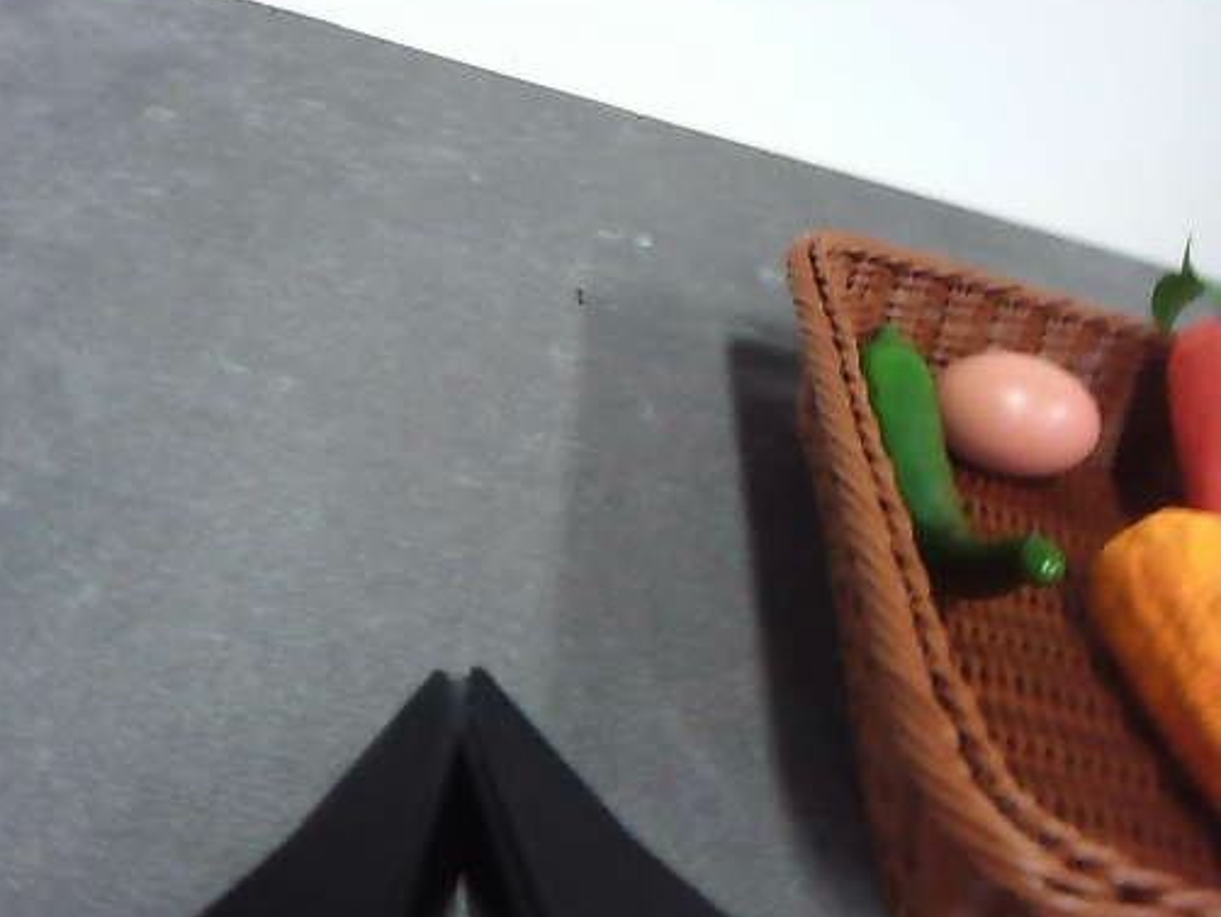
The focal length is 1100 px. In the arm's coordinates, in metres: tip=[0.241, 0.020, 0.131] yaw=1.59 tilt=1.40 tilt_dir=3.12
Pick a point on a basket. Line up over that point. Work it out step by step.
Basket: at (879, 650)
Going straight down, the gripper lands: below the picture
Offset right in the picture ≈ 0.104 m
Offset up in the picture ≈ 0.090 m
Picture right, in the arm's axes = (cos(yaw), sin(yaw)) = (cos(1.59), sin(1.59)) = (-0.019, 1.000)
Picture up, in the arm's axes = (-sin(yaw), cos(yaw)) = (-1.000, -0.019)
Move = offset right × picture right + offset up × picture up = 0.104 × (-0.019, 1.000) + 0.090 × (-1.000, -0.019) = (-0.092, 0.102) m
Goal = tip + move = (0.241, 0.020) + (-0.092, 0.102) = (0.149, 0.122) m
Distance to move = √((-0.092)² + 0.102²) = 0.137 m
Lined up already (within 0.02 m)? 0.137 ≥ 0.02, so no
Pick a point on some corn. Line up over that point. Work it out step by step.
Corn: at (1168, 640)
Going straight down, the gripper lands: below the picture
Offset right in the picture ≈ 0.217 m
Offset up in the picture ≈ 0.143 m
Picture right, in the arm's axes = (cos(yaw), sin(yaw)) = (cos(1.59), sin(1.59)) = (-0.019, 1.000)
Picture up, in the arm's axes = (-sin(yaw), cos(yaw)) = (-1.000, -0.019)
Move = offset right × picture right + offset up × picture up = 0.217 × (-0.019, 1.000) + 0.143 × (-1.000, -0.019) = (-0.147, 0.214) m
Goal = tip + move = (0.241, 0.020) + (-0.147, 0.214) = (0.094, 0.234) m
Distance to move = √((-0.147)² + 0.214²) = 0.260 m
Lined up already (within 0.02 m)? 0.260 ≥ 0.02, so no
